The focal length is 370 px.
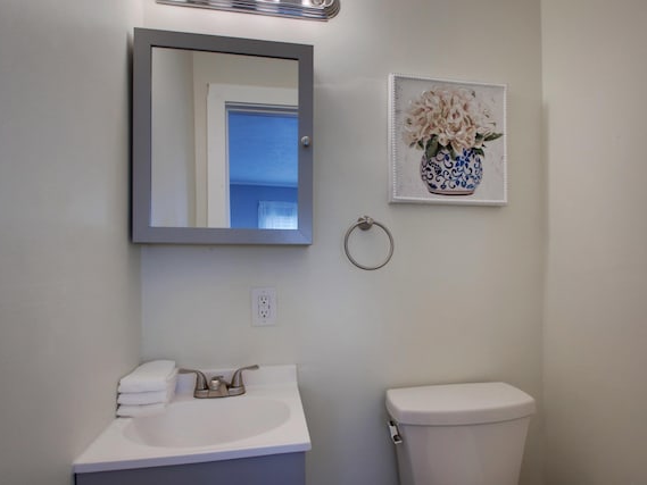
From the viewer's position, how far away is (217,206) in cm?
115

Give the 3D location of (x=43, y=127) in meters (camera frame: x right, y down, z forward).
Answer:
(-0.50, -0.21, 0.69)

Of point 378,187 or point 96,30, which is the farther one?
point 378,187

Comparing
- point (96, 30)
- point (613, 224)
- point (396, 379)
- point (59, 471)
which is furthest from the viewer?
point (396, 379)

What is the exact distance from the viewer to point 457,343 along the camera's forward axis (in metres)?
1.34

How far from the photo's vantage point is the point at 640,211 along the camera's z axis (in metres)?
1.01

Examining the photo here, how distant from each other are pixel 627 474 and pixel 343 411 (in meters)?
0.85

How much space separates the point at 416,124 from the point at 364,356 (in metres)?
0.83

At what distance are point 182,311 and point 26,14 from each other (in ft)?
2.70

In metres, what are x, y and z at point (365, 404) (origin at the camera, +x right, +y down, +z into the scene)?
(0.15, 0.56, 1.27)

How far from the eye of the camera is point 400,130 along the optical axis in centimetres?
129

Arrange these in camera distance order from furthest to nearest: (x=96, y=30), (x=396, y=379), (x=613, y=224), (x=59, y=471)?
1. (x=396, y=379)
2. (x=613, y=224)
3. (x=96, y=30)
4. (x=59, y=471)

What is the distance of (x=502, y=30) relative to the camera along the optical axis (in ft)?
4.53

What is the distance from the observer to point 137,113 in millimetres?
1082

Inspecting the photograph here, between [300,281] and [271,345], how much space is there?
0.23 m

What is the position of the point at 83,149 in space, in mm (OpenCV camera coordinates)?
(-518, -202, 830)

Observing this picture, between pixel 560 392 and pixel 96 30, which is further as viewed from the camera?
pixel 560 392

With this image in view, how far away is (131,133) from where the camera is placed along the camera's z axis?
3.62 feet

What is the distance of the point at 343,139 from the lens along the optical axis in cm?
128

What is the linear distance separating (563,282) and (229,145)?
4.04 ft

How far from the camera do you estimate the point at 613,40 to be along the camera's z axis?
110 centimetres

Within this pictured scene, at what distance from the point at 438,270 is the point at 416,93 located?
0.63 m

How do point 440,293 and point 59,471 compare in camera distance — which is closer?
point 59,471
